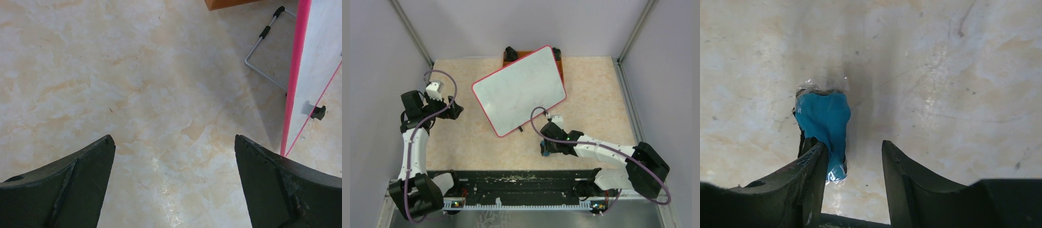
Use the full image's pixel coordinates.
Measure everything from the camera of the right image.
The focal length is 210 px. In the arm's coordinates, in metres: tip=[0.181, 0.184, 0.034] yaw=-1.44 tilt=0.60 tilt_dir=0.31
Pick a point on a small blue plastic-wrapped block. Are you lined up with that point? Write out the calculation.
Small blue plastic-wrapped block: at (821, 118)
Spot straight below the gripper: (860, 131)
Gap right in the image ≈ -0.023 m
Gap up in the image ≈ 0.019 m
Image right, in the arm's axes = (cos(yaw), sin(yaw)) = (cos(-1.44), sin(-1.44)) = (0.130, -0.991)
Image up, in the arm's axes = (-sin(yaw), cos(yaw)) = (0.991, 0.130)
Move = gap right × image right + gap up × image up = -0.023 × (0.130, -0.991) + 0.019 × (0.991, 0.130) = (0.016, 0.025) m
Target = tip + move = (0.181, 0.184) + (0.016, 0.025) = (0.197, 0.209) m
Distance to move = √(0.016² + 0.025²) = 0.030 m
Lined up (within 0.02 m)? 0.030 ≥ 0.02, so no
